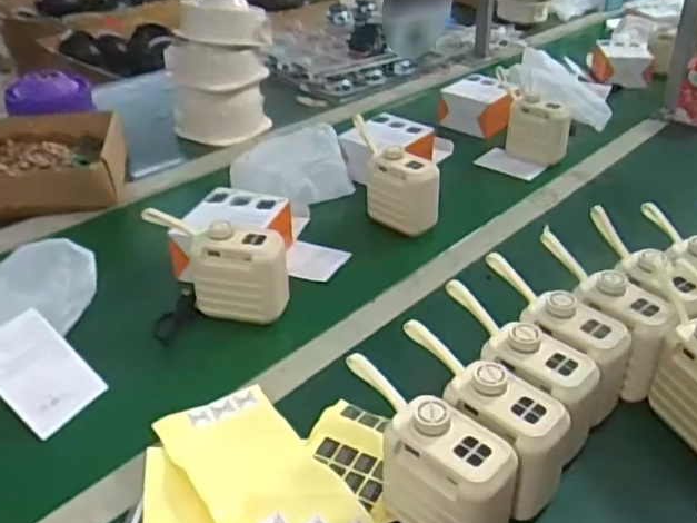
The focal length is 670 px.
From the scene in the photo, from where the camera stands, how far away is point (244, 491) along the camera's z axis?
51.8 cm

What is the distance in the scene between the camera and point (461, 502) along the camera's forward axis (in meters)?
0.427

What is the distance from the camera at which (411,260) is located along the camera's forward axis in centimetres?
81.8

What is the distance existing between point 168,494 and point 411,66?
1088 mm

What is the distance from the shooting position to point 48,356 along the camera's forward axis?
2.079 ft

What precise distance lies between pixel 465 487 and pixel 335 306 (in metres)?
0.355

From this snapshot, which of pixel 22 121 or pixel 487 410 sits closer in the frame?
pixel 487 410

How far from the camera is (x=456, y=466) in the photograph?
433 millimetres

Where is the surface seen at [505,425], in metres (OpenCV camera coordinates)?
(0.109, 0.114, 0.462)

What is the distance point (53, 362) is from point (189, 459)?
18.1 centimetres

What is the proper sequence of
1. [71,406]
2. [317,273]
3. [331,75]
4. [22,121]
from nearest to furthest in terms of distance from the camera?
[71,406] → [317,273] → [22,121] → [331,75]

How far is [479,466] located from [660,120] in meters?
0.920

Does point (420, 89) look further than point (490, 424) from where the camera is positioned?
Yes

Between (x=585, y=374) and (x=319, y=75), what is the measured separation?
3.143 feet

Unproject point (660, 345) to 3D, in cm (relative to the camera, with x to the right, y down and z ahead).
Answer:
(26.0, 7.0, 53.9)

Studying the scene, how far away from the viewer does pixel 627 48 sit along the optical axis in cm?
133.8

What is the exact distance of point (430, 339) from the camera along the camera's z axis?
52.4cm

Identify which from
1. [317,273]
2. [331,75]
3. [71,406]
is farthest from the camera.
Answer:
[331,75]

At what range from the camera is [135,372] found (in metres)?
0.685

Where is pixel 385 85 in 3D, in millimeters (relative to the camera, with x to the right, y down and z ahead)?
(74, -351, 1333)

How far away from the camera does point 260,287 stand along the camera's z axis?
690 mm

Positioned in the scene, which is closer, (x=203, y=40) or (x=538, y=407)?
(x=538, y=407)

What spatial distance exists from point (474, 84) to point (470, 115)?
8.6 cm
